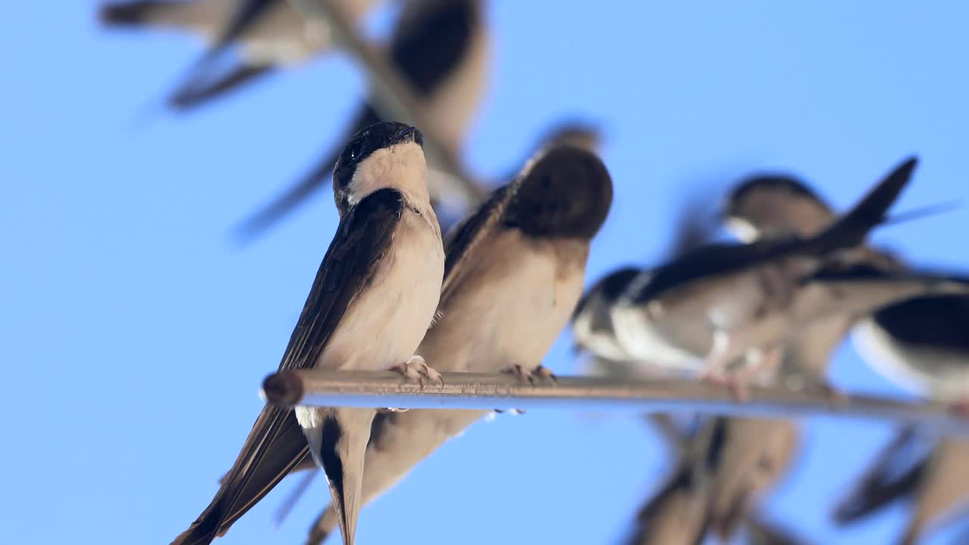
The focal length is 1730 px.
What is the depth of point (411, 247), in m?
0.34
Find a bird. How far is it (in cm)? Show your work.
Location: (496, 300)
Endpoints: (322, 541), (592, 154)
Size in the image = sqrt((592 - 322)^2 + (541 - 154)^2) = 472 px
Physical size: about 12.3 cm
Depth = focal length * physical size / size in the image = 1730 * 12.3 / 472 = 45.1 cm
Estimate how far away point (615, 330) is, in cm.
64.7
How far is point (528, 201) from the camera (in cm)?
45.6
